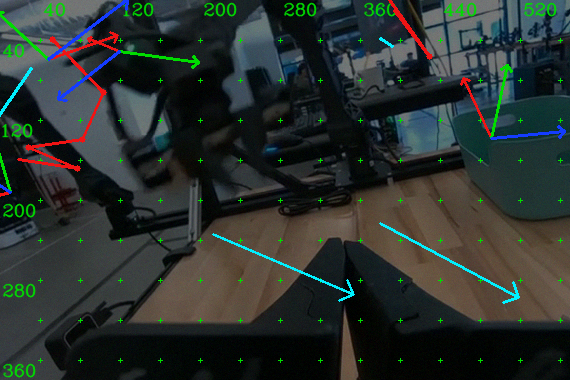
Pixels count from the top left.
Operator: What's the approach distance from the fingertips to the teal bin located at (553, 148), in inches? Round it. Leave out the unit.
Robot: 12
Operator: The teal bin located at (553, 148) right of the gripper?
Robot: Yes
